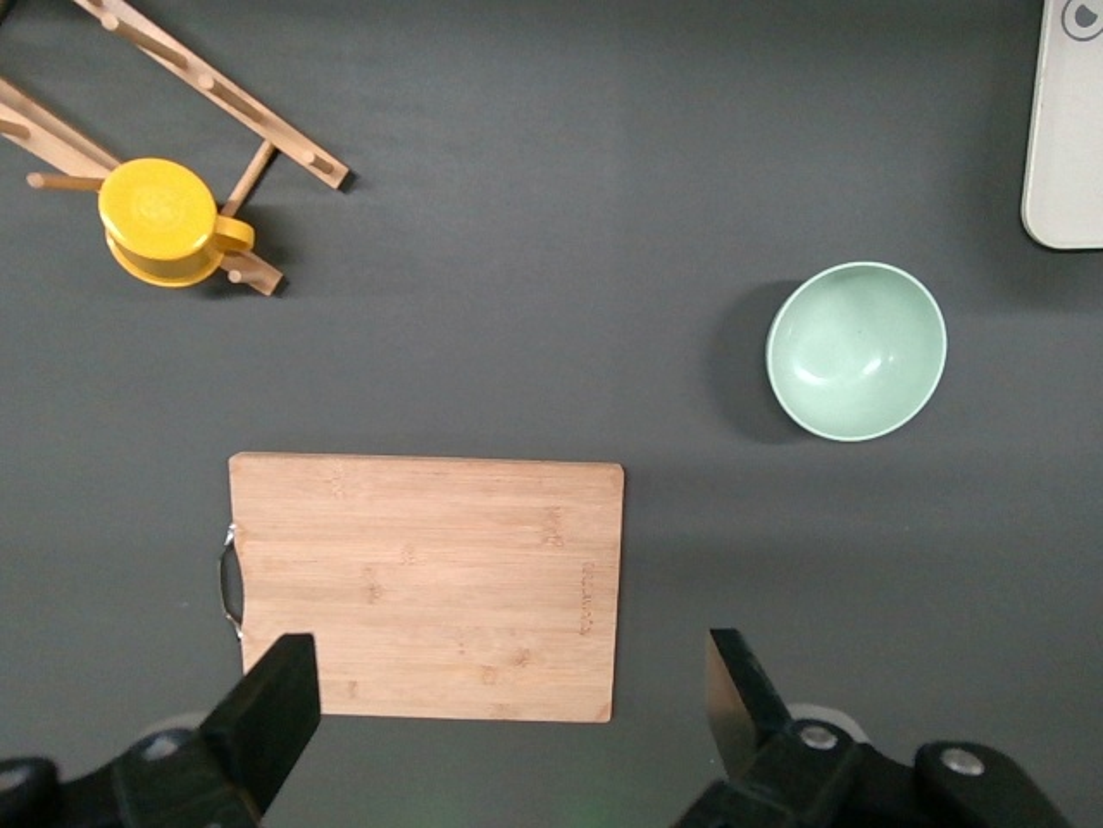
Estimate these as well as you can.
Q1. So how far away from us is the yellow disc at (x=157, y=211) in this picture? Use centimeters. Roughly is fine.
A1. 43 cm

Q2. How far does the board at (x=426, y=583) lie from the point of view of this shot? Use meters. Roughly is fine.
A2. 0.58 m

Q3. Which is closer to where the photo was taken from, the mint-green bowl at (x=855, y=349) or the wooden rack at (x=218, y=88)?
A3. The wooden rack

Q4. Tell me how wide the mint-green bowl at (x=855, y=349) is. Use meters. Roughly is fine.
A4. 0.13 m

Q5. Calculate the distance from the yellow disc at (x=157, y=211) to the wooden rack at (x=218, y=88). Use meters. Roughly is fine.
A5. 0.09 m

